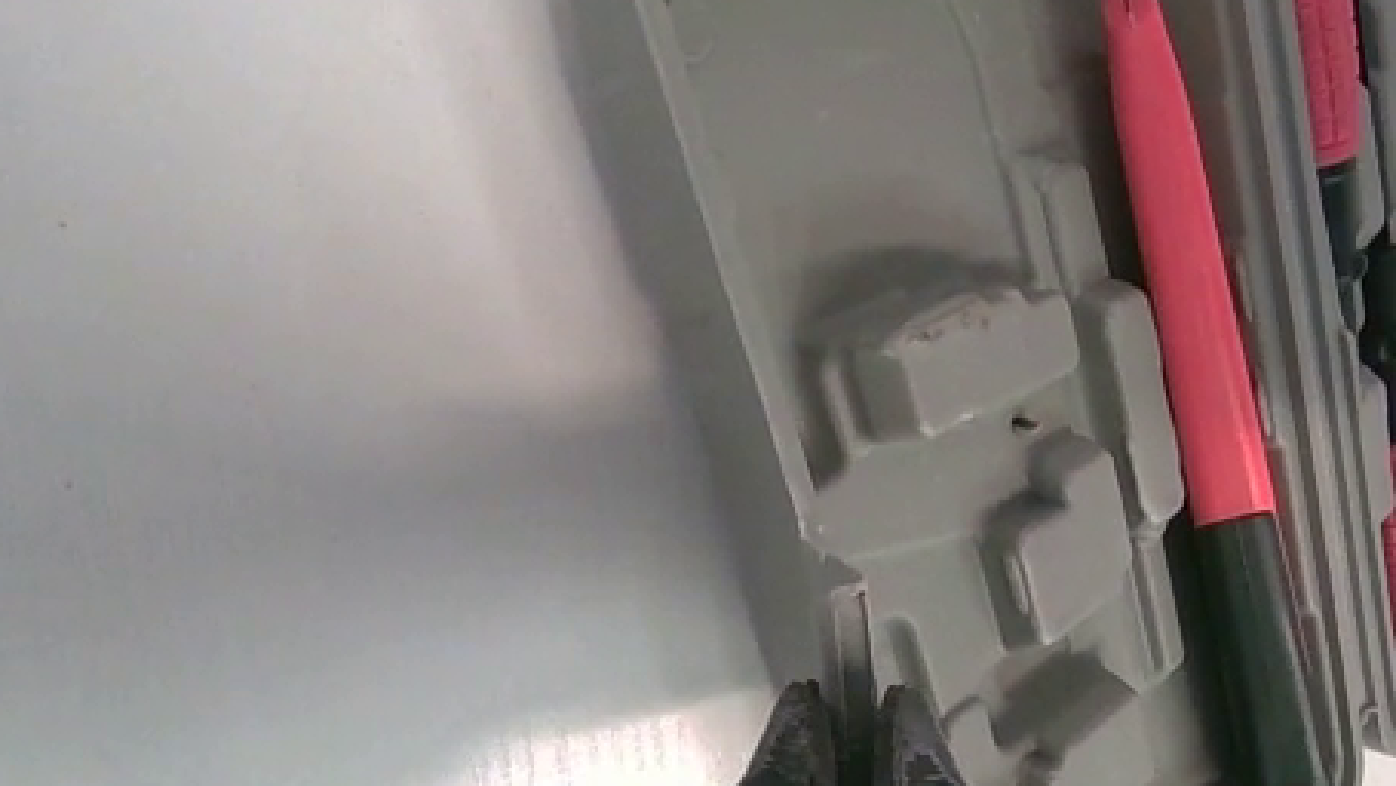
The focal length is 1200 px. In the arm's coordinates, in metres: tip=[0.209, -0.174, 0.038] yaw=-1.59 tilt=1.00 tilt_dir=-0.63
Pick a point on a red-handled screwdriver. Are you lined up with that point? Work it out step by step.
Red-handled screwdriver: pixel (1207, 369)
Where the gripper would land if lowered vertically: (716, 681)
Error right in the image ≈ 0.085 m
Error up in the image ≈ 0.046 m
Image right, in the arm's axes = (cos(yaw), sin(yaw)) = (cos(-1.59), sin(-1.59)) = (-0.019, -1.000)
Image up, in the arm's axes = (-sin(yaw), cos(yaw)) = (1.000, -0.019)
Move = error right * image right + error up * image up = 0.085 * (-0.019, -1.000) + 0.046 * (1.000, -0.019) = (0.044, -0.086) m
Target = tip + move = (0.209, -0.174) + (0.044, -0.086) = (0.253, -0.260) m
Distance to move = sqrt(0.044^2 + (-0.086)^2) = 0.097 m
Lined up (within 0.02 m)? 0.097 >= 0.02, so no
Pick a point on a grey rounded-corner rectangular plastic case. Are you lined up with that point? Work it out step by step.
Grey rounded-corner rectangular plastic case: pixel (839, 29)
Where the gripper would land if lowered vertically: (716, 681)
Error right in the image ≈ 0.019 m
Error up in the image ≈ 0.092 m
Image right, in the arm's axes = (cos(yaw), sin(yaw)) = (cos(-1.59), sin(-1.59)) = (-0.019, -1.000)
Image up, in the arm's axes = (-sin(yaw), cos(yaw)) = (1.000, -0.019)
Move = error right * image right + error up * image up = 0.019 * (-0.019, -1.000) + 0.092 * (1.000, -0.019) = (0.092, -0.021) m
Target = tip + move = (0.209, -0.174) + (0.092, -0.021) = (0.301, -0.195) m
Distance to move = sqrt(0.092^2 + (-0.021)^2) = 0.094 m
Lined up (within 0.02 m)? 0.094 >= 0.02, so no
